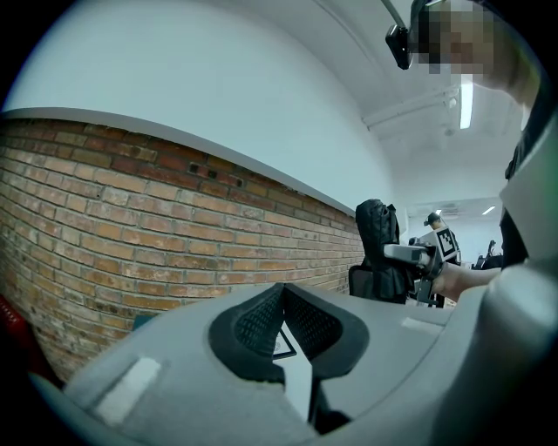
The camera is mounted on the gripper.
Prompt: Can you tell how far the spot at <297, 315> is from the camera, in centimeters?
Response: I'd estimate 8.5 cm.

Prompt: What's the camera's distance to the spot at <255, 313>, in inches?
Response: The camera is 2.8 in from the spot at <255, 313>.

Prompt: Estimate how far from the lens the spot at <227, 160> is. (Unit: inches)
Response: Estimated at 18.4 in.

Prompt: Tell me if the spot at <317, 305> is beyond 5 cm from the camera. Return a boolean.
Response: True

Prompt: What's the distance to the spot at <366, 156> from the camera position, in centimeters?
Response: I'd say 120.9 cm.

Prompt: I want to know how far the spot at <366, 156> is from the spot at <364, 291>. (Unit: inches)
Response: Best guess: 53.3 in.

